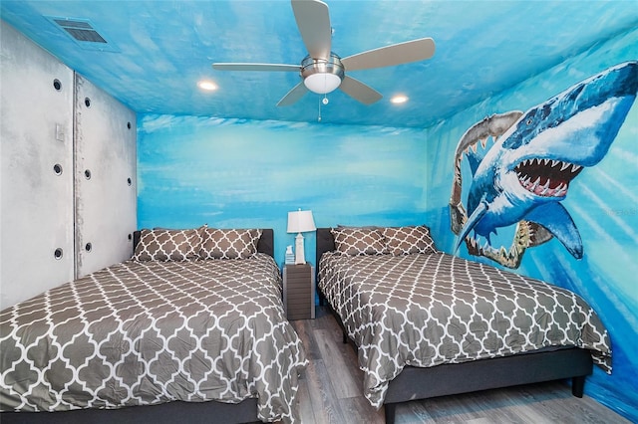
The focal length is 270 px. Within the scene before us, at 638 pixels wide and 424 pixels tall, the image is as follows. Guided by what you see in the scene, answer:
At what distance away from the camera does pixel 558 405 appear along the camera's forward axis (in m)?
1.74

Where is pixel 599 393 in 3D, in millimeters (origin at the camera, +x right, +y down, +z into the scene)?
(1827, 1185, 1775)

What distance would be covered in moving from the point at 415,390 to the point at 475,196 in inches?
83.3

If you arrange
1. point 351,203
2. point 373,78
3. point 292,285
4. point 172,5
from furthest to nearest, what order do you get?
point 351,203 → point 292,285 → point 373,78 → point 172,5

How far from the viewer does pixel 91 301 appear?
1587 millimetres

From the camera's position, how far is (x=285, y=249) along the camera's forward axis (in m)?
3.52

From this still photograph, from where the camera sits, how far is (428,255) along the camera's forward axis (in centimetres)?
314

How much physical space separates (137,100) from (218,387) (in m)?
2.86

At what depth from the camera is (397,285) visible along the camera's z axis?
195 cm

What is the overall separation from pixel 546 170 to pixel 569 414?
65.7 inches

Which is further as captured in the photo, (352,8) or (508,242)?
(508,242)

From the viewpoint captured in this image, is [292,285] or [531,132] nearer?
[531,132]

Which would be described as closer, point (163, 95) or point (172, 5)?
point (172, 5)

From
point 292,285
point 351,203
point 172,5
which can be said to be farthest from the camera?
point 351,203

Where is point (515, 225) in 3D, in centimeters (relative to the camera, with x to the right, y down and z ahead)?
(175, 12, 243)

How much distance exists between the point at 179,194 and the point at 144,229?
565 millimetres

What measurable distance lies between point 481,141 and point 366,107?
126cm

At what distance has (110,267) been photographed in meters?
2.53

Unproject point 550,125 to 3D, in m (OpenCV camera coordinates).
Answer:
(1.82, -0.68, 2.14)

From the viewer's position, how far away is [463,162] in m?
3.13

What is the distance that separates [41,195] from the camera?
192 centimetres

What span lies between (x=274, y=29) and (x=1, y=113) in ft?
5.63

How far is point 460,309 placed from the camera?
1613 mm
